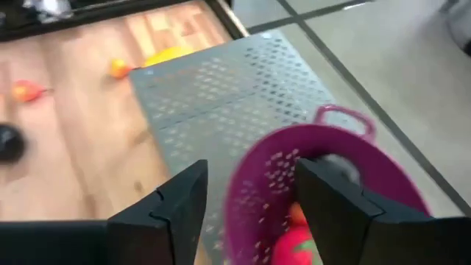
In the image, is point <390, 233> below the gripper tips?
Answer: yes
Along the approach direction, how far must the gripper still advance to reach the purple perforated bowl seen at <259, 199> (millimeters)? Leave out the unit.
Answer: 81
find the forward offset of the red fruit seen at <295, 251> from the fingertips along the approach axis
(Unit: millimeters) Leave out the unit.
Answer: 29
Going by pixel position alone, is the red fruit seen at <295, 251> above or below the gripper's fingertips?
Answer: below
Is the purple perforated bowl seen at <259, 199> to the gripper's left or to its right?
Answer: right
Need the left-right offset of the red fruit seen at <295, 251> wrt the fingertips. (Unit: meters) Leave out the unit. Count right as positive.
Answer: +0.031
